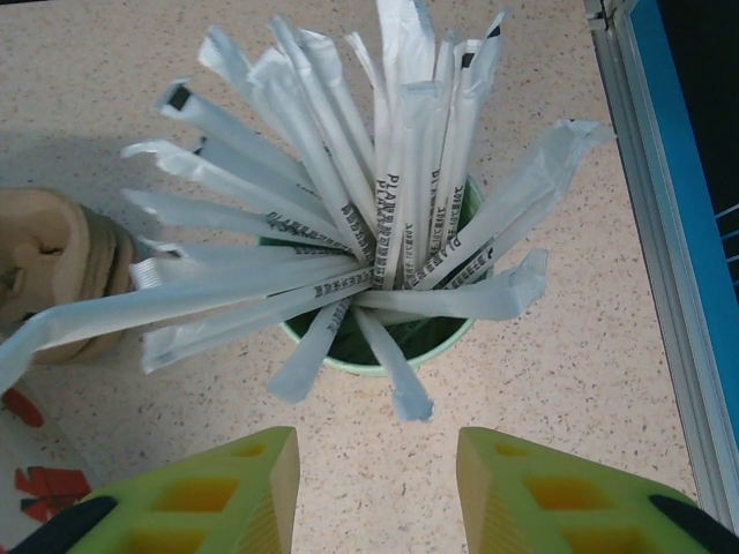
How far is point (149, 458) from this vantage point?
0.33m

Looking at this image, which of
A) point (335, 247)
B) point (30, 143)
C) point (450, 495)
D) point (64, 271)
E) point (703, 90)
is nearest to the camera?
point (335, 247)

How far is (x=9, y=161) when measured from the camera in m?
0.39

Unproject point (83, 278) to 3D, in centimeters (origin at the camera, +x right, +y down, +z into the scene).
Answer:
(-16.9, -0.2, 26.4)

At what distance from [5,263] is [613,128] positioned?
47.7cm

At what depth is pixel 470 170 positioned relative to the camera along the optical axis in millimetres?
369

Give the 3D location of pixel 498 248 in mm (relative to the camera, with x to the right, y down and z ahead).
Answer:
(49, -13, 175)

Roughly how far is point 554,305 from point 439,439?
133mm

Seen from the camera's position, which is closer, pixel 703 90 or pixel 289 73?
pixel 289 73

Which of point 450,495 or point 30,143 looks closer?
point 450,495

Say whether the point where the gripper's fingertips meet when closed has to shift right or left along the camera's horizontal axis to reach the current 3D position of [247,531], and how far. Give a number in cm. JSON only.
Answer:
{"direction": "left", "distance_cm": 1.8}

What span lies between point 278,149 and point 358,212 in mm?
59

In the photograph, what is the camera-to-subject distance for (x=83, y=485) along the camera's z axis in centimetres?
30.9

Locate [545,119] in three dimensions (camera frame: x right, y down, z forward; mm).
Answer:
(146, -136, 377)

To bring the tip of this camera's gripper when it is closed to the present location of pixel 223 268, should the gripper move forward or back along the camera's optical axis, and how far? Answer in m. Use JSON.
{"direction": "forward", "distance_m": 0.065}

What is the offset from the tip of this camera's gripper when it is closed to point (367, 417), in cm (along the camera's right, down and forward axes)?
(-0.4, 6.4, 23.6)

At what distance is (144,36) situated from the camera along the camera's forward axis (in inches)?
16.07

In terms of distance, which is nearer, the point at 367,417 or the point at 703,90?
the point at 367,417

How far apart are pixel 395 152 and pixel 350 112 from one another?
24 mm

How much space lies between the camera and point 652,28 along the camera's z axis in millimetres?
404

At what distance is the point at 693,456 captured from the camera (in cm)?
31.7

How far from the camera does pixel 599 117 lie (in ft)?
1.23

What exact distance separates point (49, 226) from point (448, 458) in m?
0.31

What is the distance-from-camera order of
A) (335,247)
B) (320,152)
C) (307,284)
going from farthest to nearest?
(335,247)
(307,284)
(320,152)

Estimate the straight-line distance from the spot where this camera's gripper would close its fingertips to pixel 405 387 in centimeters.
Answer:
5.5

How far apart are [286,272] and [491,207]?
0.09m

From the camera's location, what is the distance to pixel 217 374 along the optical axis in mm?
339
